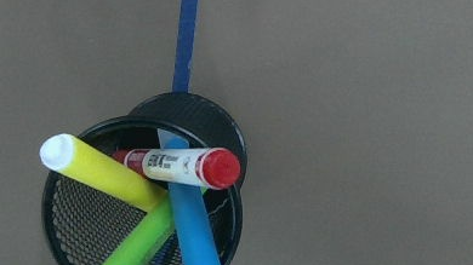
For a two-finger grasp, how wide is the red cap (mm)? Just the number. 15
